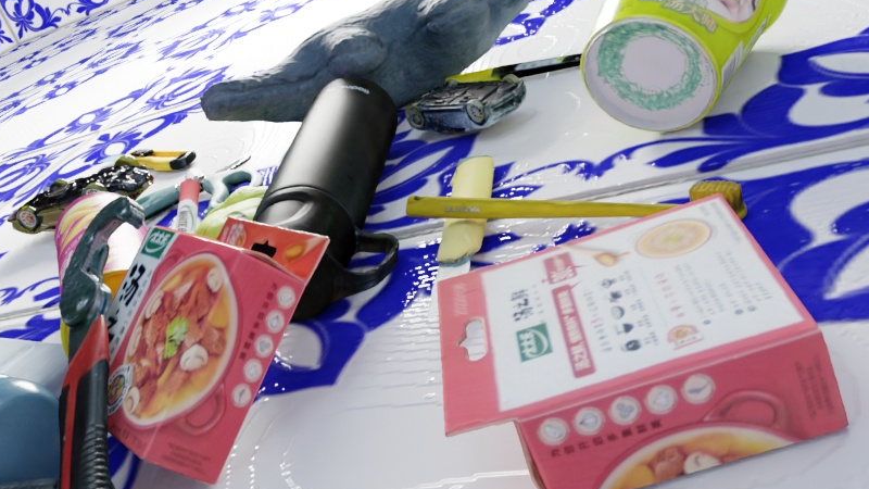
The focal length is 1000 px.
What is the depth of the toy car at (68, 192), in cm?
94.5
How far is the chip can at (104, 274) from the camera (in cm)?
66.0
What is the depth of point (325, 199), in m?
0.621
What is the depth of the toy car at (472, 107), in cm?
73.3
